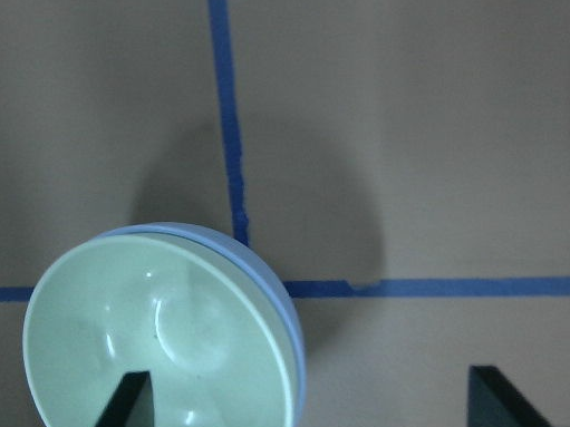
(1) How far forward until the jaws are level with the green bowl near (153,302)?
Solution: 12.0 cm
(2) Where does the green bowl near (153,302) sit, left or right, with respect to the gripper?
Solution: left
